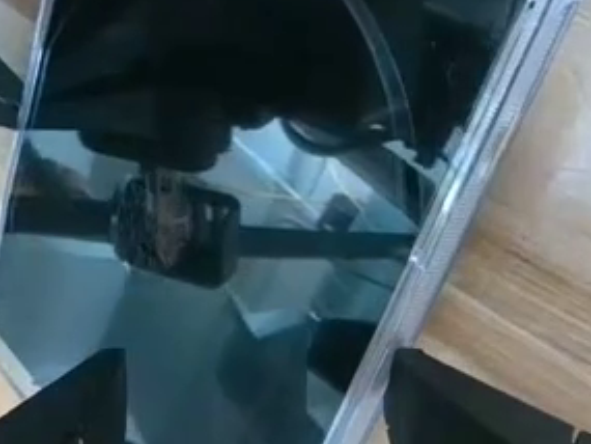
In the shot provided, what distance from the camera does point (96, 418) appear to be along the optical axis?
0.08 meters

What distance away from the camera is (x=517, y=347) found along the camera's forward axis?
0.13m

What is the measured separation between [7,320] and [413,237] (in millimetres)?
125

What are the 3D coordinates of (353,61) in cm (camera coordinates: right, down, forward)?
(1.1, -3.1, 13.7)

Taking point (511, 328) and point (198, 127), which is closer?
point (511, 328)

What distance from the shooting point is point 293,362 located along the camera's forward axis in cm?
14.5

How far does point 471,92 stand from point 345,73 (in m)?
0.03

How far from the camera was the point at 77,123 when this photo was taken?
0.568ft

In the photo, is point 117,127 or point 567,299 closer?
point 567,299

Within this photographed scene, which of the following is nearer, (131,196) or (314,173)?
(314,173)

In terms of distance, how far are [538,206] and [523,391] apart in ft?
0.12

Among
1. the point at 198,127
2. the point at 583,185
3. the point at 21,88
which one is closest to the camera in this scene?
the point at 583,185

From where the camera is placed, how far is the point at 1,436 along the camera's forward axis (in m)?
0.07

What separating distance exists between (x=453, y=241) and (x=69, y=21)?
113mm

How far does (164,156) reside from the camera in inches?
6.25

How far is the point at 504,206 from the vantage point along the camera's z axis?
13.3cm

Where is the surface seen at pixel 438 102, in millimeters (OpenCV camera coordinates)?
(26, -22, 130)

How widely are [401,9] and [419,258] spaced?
4.7 cm

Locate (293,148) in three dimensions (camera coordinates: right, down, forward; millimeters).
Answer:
(-1, -15, 143)

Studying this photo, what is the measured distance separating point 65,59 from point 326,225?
0.09m

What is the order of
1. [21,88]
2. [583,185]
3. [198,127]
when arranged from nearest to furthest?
[583,185]
[198,127]
[21,88]

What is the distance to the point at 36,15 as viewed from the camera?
191mm

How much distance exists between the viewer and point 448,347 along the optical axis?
0.14m
